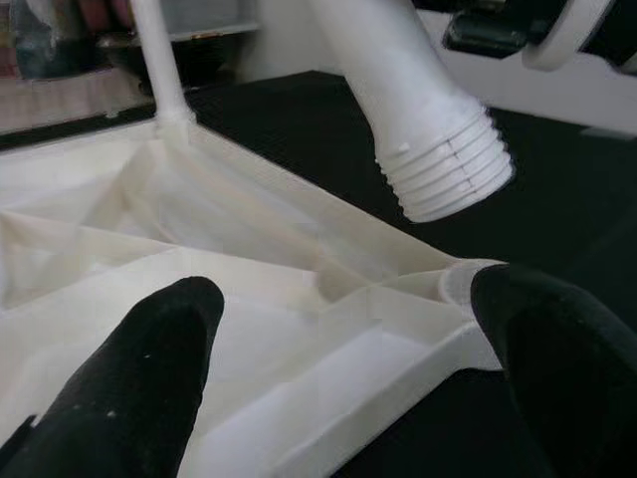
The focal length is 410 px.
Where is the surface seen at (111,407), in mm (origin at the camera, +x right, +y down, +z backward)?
(-30, 24, -57)

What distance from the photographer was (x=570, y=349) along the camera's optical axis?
2.59 inches

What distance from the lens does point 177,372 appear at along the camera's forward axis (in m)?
0.071

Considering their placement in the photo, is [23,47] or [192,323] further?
[23,47]

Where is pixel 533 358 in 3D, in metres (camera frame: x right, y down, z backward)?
(0.039, 0.022, -0.074)

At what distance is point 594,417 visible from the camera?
62mm

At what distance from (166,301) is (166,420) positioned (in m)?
0.022

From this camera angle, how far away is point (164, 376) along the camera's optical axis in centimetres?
6.7

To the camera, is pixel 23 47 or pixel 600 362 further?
pixel 23 47

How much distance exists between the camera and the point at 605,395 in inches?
2.37

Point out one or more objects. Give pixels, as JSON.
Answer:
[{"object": "round empty socket", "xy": [469, 281]}, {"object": "ribbed thread", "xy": [448, 169]}]

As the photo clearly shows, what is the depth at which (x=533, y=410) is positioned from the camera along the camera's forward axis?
0.075 metres

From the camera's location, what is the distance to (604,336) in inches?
2.46

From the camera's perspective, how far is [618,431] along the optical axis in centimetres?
6.0

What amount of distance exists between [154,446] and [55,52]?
115.7cm

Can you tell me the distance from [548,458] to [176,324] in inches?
2.81

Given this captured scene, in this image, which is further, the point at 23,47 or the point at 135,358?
the point at 23,47

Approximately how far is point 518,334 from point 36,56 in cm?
118.3
